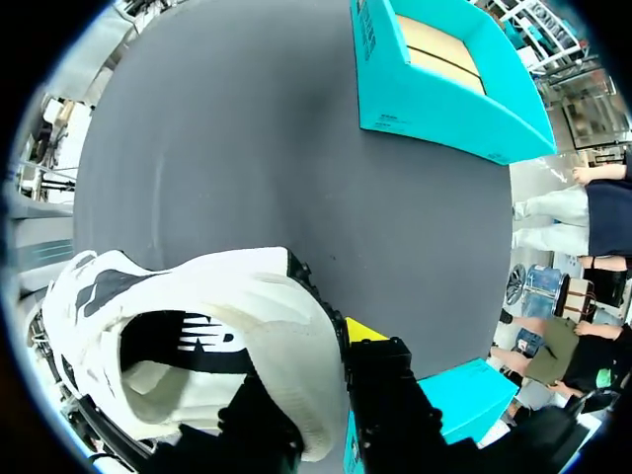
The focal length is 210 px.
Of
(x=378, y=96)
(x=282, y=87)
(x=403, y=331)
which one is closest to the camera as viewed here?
(x=378, y=96)

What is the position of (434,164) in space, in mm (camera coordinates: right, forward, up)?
(150, 263, 115)

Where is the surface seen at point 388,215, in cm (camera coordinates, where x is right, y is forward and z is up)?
(7.4, 26.1, 3.5)

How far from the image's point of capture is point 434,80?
0.117 m

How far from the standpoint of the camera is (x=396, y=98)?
6.32 inches

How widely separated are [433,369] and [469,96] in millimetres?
417

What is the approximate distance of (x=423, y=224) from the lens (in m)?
0.269

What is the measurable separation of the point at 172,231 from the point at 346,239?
0.241 metres

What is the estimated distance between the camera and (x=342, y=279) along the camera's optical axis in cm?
26.1

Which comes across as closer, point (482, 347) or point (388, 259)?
point (388, 259)

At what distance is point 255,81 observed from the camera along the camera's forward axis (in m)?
0.219

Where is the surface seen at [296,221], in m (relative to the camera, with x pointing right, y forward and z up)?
(-0.042, 0.247, 0.026)

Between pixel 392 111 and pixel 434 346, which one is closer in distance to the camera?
pixel 392 111

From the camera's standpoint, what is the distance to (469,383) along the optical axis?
25.2cm

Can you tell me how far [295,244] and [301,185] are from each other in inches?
2.85

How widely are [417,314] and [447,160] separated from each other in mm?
240

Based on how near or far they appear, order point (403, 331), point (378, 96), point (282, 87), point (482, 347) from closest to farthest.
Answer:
point (378, 96) < point (282, 87) < point (403, 331) < point (482, 347)

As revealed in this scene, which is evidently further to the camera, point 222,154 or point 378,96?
point 222,154

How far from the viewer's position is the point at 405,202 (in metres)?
0.262

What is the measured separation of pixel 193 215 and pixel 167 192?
0.202ft

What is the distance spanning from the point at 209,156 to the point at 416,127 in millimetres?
272

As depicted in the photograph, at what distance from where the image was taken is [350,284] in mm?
263

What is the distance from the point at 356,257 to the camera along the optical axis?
26.1 cm
